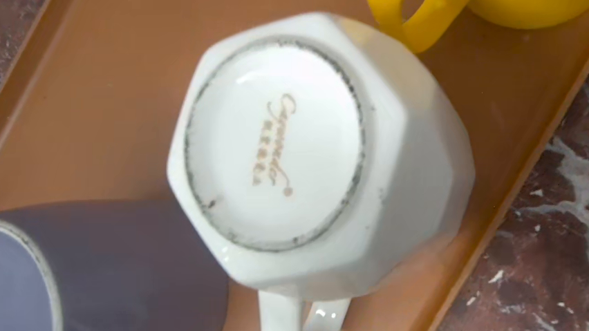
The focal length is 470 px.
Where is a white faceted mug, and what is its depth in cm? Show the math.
Pixel: (321, 173)
Edge pixels: (249, 30), (383, 280)
Apparent size = √((383 - 249)² + (280 - 30)²) = 284 px
Actual size ≈ 6.7 cm
Depth = focal length · actual size / apparent size = 470 · 6.7 / 284 = 11.1 cm
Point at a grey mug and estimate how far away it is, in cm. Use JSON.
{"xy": [63, 307], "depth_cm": 15.0}
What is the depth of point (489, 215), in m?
0.198
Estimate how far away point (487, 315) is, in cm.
19.8
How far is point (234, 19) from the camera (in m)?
0.246
